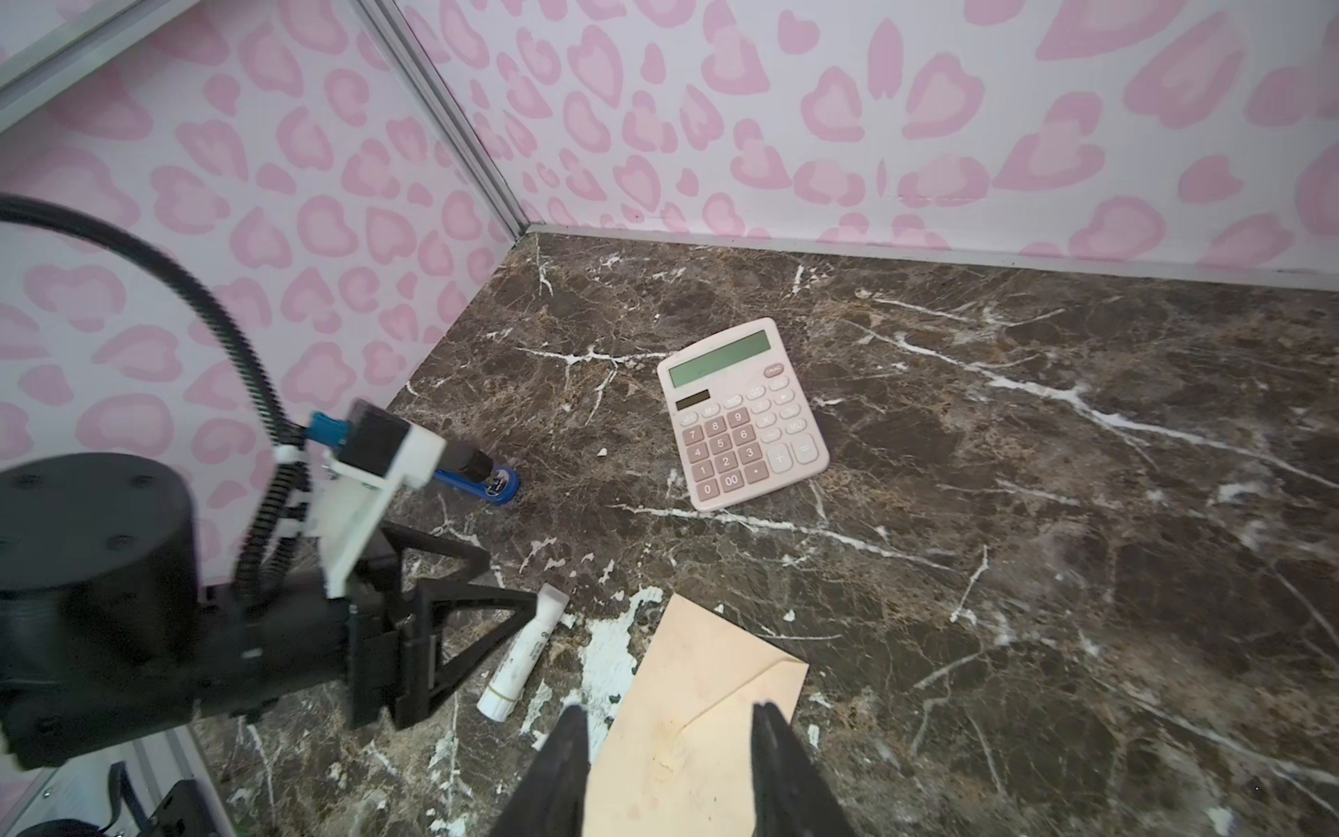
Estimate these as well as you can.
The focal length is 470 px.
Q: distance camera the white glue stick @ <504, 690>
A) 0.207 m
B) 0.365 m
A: B
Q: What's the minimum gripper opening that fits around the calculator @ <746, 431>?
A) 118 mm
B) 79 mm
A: A
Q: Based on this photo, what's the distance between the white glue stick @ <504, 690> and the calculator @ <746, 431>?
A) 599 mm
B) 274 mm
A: B
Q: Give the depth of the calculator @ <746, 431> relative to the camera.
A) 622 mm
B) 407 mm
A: B
